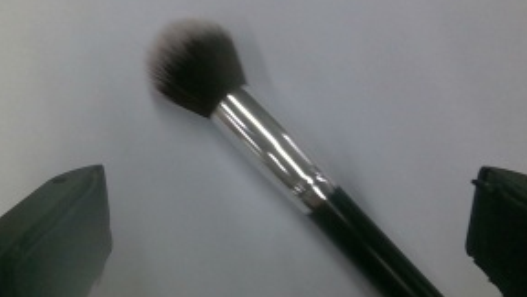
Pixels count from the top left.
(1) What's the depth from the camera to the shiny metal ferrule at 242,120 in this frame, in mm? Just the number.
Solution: 143
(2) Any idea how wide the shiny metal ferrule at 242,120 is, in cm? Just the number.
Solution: 1.6
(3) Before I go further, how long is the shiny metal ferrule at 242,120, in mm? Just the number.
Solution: 51
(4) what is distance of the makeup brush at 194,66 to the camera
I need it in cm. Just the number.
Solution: 13.9
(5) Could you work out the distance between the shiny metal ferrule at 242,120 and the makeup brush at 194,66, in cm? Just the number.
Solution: 2.5
